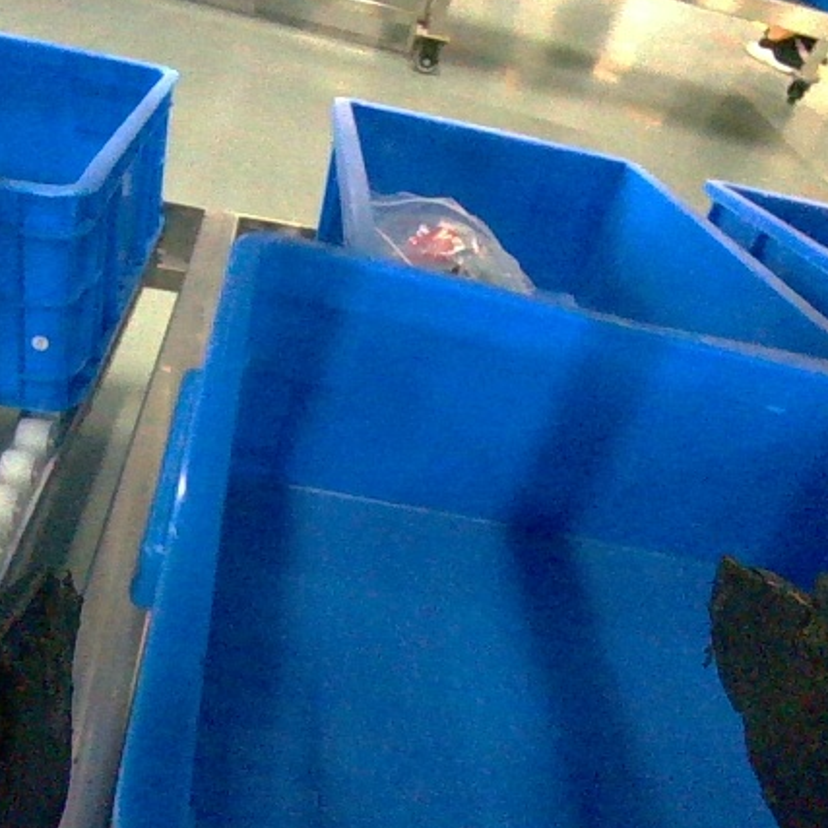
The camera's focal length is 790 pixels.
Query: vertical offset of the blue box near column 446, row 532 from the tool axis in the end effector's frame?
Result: down by 247 millimetres
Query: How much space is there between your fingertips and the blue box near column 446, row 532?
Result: 413 millimetres
